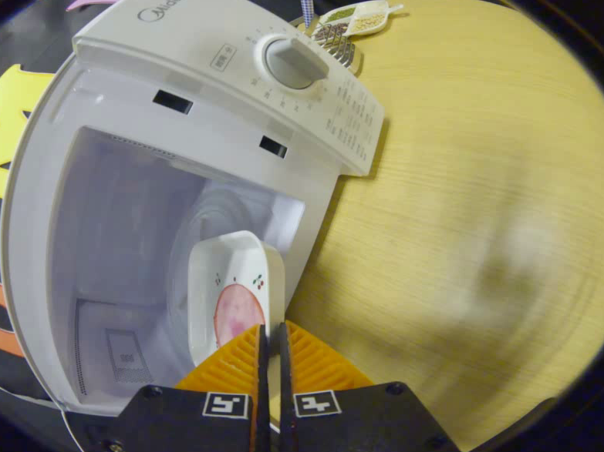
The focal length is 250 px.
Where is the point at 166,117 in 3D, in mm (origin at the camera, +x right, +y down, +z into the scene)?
(-76, -73, 115)

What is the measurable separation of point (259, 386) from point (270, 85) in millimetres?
167

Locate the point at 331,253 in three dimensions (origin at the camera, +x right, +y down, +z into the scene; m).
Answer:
(0.029, 0.030, 0.239)

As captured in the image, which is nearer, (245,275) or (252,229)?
(245,275)

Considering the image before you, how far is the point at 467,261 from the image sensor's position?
152mm

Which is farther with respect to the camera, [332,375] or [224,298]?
[224,298]

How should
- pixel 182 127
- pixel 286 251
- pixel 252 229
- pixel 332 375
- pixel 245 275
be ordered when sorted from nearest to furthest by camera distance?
1. pixel 332 375
2. pixel 182 127
3. pixel 245 275
4. pixel 286 251
5. pixel 252 229

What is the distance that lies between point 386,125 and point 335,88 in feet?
0.311

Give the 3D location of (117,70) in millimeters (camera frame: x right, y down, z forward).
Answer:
(-94, -99, 78)

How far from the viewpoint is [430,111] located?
19.0 centimetres

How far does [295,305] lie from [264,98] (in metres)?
0.221

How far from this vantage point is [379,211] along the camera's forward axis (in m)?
0.214

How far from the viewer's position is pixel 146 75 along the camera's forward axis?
90mm

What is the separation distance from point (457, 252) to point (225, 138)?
0.188m

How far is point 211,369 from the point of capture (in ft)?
0.279

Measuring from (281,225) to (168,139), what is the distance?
132mm

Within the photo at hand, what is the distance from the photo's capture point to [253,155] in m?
0.164

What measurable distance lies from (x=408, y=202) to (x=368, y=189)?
4.4cm

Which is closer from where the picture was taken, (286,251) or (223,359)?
(223,359)

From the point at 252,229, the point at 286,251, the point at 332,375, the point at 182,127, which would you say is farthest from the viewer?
the point at 252,229

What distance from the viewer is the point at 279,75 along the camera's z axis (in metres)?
0.116

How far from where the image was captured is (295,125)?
0.471 ft

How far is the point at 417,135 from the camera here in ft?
0.651
